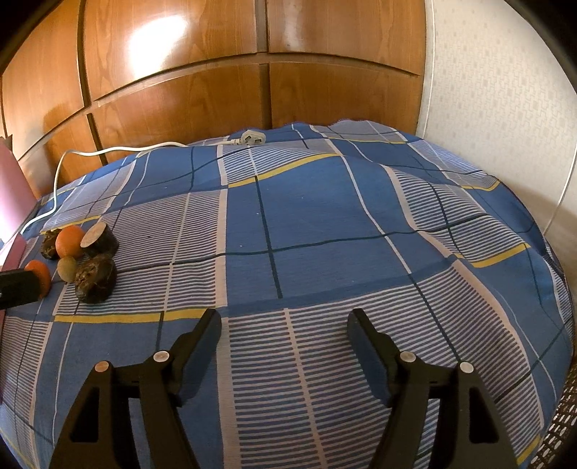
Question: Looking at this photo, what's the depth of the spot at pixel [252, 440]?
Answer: about 7.1 cm

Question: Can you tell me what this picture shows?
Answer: It shows a blue plaid cloth spread over a surface in front of brown panelling, with a few small round orange and dark items at the left, a white cord behind them, and black gripper fingers at the bottom.

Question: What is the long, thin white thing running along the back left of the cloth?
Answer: It looks like an electrical cord.

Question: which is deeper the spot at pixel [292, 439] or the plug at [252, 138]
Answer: the plug at [252, 138]

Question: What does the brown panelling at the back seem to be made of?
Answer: It seems to be made of polished wood.

